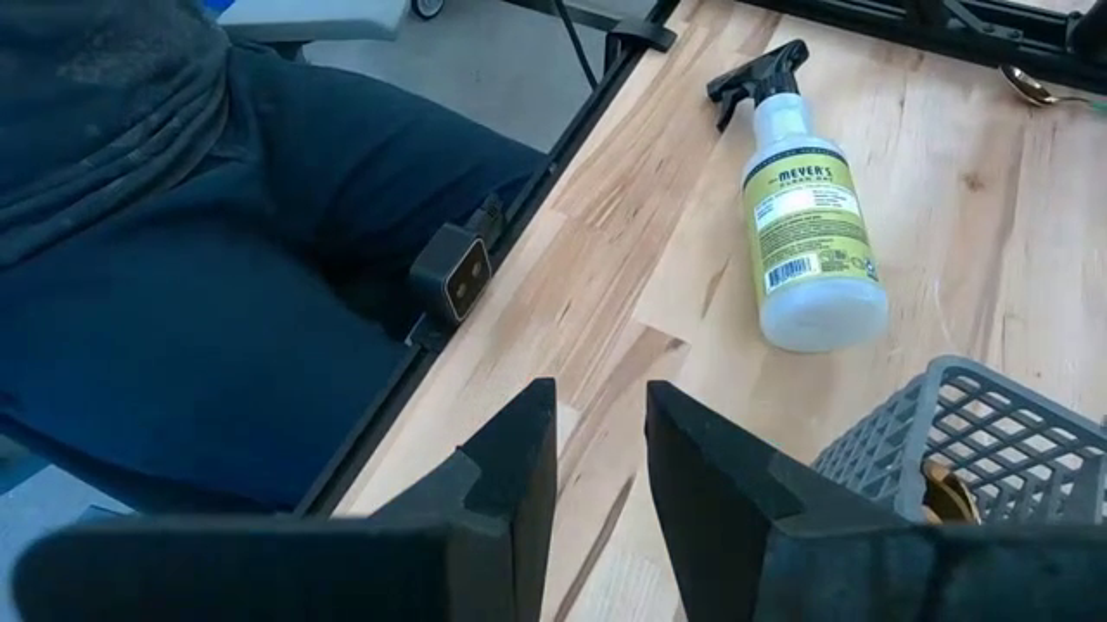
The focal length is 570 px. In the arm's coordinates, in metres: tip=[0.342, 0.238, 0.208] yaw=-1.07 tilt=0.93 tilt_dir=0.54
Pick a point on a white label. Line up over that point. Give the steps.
White label: pixel (820, 196)
Spot straight below the gripper: (597, 569)
Gap right in the image ~ 0.139 m
Gap up in the image ~ 0.190 m
Image right, in the arm's axes = (cos(yaw), sin(yaw)) = (cos(-1.07), sin(-1.07)) = (0.480, -0.877)
Image up, in the arm's axes = (-sin(yaw), cos(yaw)) = (0.877, 0.480)
Move = gap right * image right + gap up * image up = 0.139 * (0.480, -0.877) + 0.190 * (0.877, 0.480) = (0.233, -0.031) m
Target = tip + move = (0.342, 0.238) + (0.233, -0.031) = (0.575, 0.207) m
Distance to move = sqrt(0.233**2 + (-0.031)**2) = 0.235 m
Lined up before the move (within 0.02 m)? 0.235 >= 0.02, so no
